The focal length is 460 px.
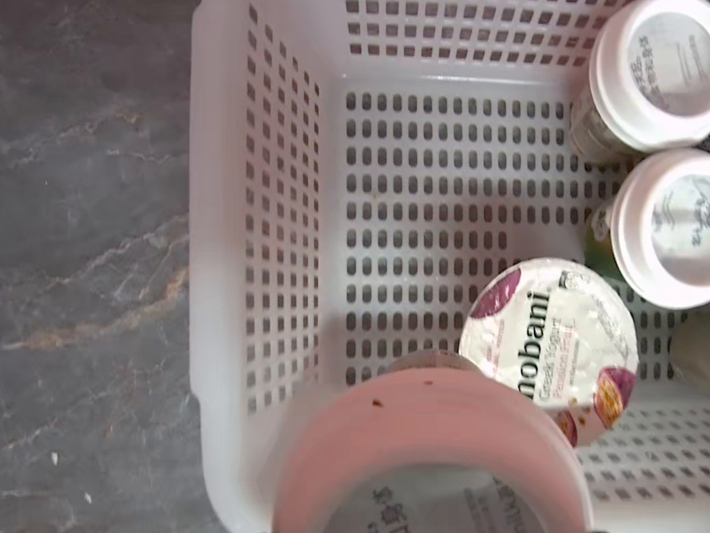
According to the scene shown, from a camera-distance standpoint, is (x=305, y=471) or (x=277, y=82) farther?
(x=277, y=82)

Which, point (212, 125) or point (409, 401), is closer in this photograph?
point (409, 401)

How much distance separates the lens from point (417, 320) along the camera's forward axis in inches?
11.06

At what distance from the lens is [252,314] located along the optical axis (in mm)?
202

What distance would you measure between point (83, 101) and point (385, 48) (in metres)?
0.183

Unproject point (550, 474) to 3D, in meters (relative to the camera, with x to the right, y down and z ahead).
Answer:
(0.038, 0.038, 0.082)

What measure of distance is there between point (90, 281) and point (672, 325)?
365 mm

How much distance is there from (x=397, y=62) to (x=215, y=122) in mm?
124

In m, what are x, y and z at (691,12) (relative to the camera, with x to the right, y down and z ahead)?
(0.164, -0.116, 0.205)

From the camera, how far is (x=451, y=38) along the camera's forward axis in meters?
0.254

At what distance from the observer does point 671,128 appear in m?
0.201

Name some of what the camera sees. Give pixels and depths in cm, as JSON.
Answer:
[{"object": "pale perforated basket", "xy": [222, 248], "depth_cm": 19.0}, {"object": "Chobani cup", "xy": [548, 346], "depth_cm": 22.2}]

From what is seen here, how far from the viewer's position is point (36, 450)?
0.973ft

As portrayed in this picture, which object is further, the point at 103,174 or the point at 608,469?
the point at 103,174

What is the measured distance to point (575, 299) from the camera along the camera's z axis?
0.220 metres

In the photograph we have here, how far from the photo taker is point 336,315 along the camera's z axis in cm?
28.3

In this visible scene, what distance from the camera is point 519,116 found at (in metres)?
0.285

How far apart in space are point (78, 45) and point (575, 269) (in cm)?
31.2
